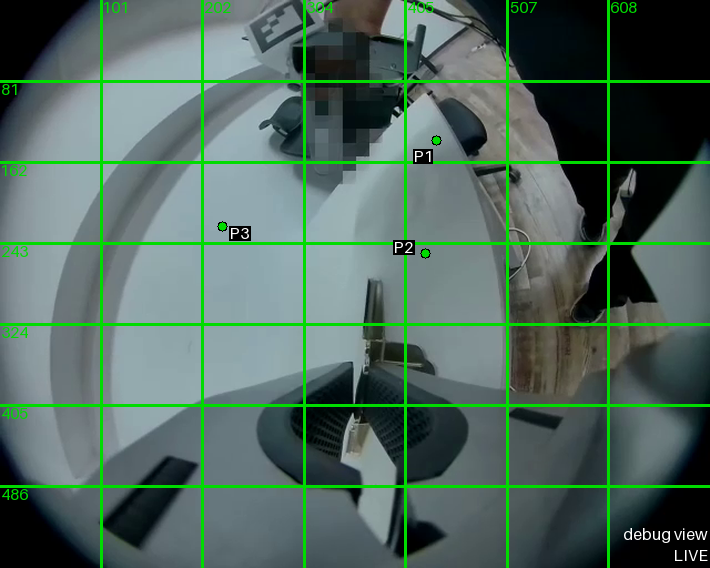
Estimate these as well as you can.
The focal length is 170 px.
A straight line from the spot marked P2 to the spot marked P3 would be 27.2 inches long.
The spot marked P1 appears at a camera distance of 6.4 inches.
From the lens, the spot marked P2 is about 5.7 inches away.
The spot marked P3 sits 20.2 inches from the camera.
